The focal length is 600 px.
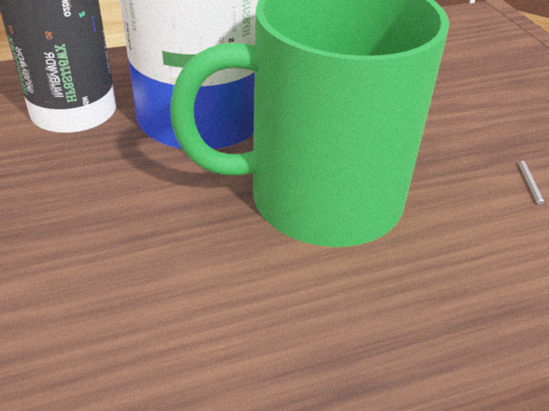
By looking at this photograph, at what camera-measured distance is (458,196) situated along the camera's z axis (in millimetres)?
307

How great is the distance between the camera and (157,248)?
10.76 inches

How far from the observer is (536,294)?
0.857ft

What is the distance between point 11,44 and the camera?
12.14 inches

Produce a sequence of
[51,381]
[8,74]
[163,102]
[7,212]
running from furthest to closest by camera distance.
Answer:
[8,74]
[163,102]
[7,212]
[51,381]

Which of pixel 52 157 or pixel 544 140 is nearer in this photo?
pixel 52 157

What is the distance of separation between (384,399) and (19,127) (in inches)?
9.63

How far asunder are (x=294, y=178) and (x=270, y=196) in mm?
23

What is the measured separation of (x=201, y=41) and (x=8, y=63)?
0.17 metres

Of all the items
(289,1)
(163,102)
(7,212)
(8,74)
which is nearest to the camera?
(289,1)

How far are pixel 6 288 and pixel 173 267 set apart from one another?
6.9 centimetres

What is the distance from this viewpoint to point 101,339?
23.7 cm

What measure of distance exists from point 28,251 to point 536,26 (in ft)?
1.28

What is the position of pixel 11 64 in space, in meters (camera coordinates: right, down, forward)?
(-0.169, -0.091, 0.387)

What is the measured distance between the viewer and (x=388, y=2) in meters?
0.27

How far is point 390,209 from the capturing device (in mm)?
274

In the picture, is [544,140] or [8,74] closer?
[544,140]

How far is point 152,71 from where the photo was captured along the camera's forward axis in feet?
0.99

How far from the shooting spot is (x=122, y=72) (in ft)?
1.26

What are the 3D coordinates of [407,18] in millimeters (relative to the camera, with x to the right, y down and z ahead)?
(58, -83, 266)

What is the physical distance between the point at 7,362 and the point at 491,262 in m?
0.21

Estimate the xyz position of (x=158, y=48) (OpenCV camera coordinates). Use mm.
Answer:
(-56, -76, 290)
